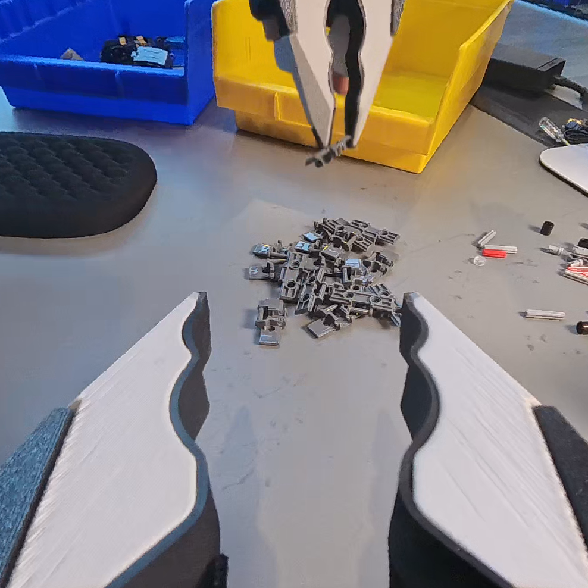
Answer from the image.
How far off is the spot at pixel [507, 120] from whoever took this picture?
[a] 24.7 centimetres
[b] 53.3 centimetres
b
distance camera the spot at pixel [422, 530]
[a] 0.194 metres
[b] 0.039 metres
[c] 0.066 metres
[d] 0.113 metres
c
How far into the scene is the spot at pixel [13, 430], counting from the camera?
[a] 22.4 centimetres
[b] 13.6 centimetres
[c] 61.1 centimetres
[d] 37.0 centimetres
a
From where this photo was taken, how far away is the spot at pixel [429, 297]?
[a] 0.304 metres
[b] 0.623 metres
a
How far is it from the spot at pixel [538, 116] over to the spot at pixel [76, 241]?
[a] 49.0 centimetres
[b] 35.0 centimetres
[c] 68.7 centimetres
a
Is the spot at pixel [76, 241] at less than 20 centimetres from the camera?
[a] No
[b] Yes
a
